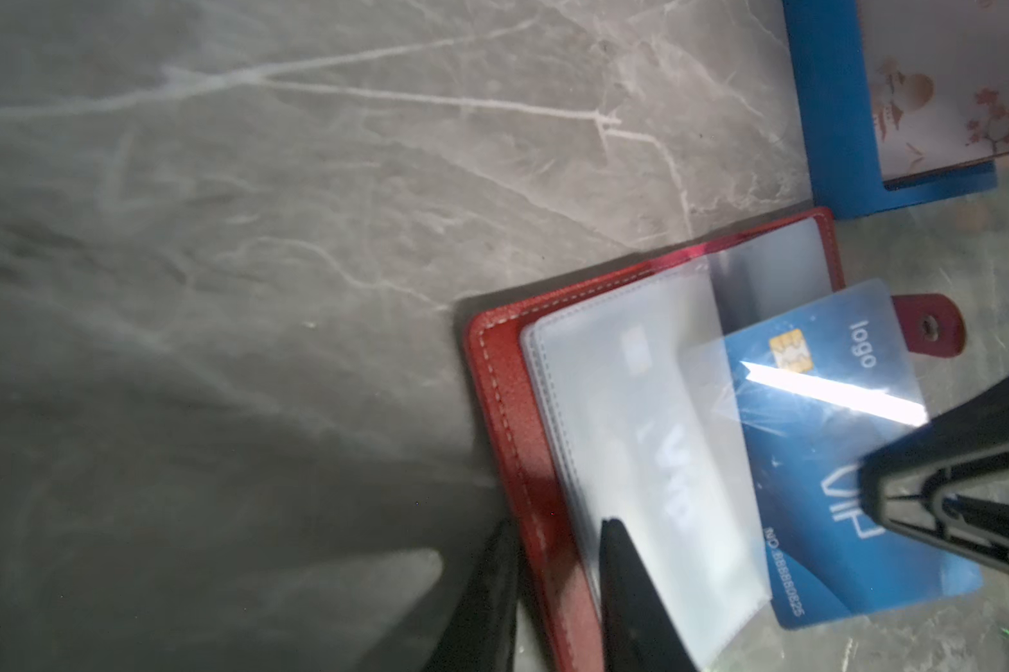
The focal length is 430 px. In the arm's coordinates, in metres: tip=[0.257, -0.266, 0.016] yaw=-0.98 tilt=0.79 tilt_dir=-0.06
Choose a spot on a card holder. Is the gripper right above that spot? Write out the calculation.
Card holder: pixel (503, 418)
Spot straight below the gripper: (550, 541)
Error right in the picture ≈ -0.011 m
Error up in the picture ≈ 0.027 m
Picture right, in the arm's axes = (cos(yaw), sin(yaw)) = (cos(-0.98), sin(-0.98)) = (0.557, -0.830)
Picture up, in the arm's axes = (-sin(yaw), cos(yaw)) = (0.830, 0.557)
Move = error right × picture right + error up × picture up = -0.011 × (0.557, -0.830) + 0.027 × (0.830, 0.557) = (0.016, 0.024) m
Target = tip + move = (0.257, -0.266) + (0.016, 0.024) = (0.273, -0.242) m
Length of the move = √(0.016² + 0.024²) = 0.029 m
Lined up (within 0.02 m)? 0.029 ≥ 0.02, so no
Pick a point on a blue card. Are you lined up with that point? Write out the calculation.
Blue card: pixel (818, 551)
Spot straight below the gripper: (550, 541)
Error right in the picture ≈ 0.079 m
Error up in the picture ≈ -0.012 m
Picture right, in the arm's axes = (cos(yaw), sin(yaw)) = (cos(-0.98), sin(-0.98)) = (0.557, -0.830)
Picture up, in the arm's axes = (-sin(yaw), cos(yaw)) = (0.830, 0.557)
Move = error right × picture right + error up × picture up = 0.079 × (0.557, -0.830) + (-0.012) × (0.830, 0.557) = (0.034, -0.072) m
Target = tip + move = (0.257, -0.266) + (0.034, -0.072) = (0.291, -0.338) m
Length of the move = √(0.034² + (-0.072)²) = 0.080 m
Lined up (within 0.02 m)? 0.080 ≥ 0.02, so no
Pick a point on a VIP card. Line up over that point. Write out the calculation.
VIP card: pixel (670, 477)
Spot straight below the gripper: (550, 541)
Error right in the picture ≈ 0.035 m
Error up in the picture ≈ 0.009 m
Picture right, in the arm's axes = (cos(yaw), sin(yaw)) = (cos(-0.98), sin(-0.98)) = (0.557, -0.830)
Picture up, in the arm's axes = (-sin(yaw), cos(yaw)) = (0.830, 0.557)
Move = error right × picture right + error up × picture up = 0.035 × (0.557, -0.830) + 0.009 × (0.830, 0.557) = (0.027, -0.024) m
Target = tip + move = (0.257, -0.266) + (0.027, -0.024) = (0.284, -0.290) m
Length of the move = √(0.027² + (-0.024)²) = 0.036 m
Lined up before moving (within 0.02 m)? 0.036 ≥ 0.02, so no
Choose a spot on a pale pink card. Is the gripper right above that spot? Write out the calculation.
Pale pink card: pixel (951, 43)
Spot straight below the gripper: (550, 541)
Error right in the picture ≈ 0.148 m
Error up in the picture ≈ 0.147 m
Picture right, in the arm's axes = (cos(yaw), sin(yaw)) = (cos(-0.98), sin(-0.98)) = (0.557, -0.830)
Picture up, in the arm's axes = (-sin(yaw), cos(yaw)) = (0.830, 0.557)
Move = error right × picture right + error up × picture up = 0.148 × (0.557, -0.830) + 0.147 × (0.830, 0.557) = (0.204, -0.041) m
Target = tip + move = (0.257, -0.266) + (0.204, -0.041) = (0.461, -0.307) m
Length of the move = √(0.204² + (-0.041)²) = 0.208 m
Lined up (within 0.02 m)? 0.208 ≥ 0.02, so no
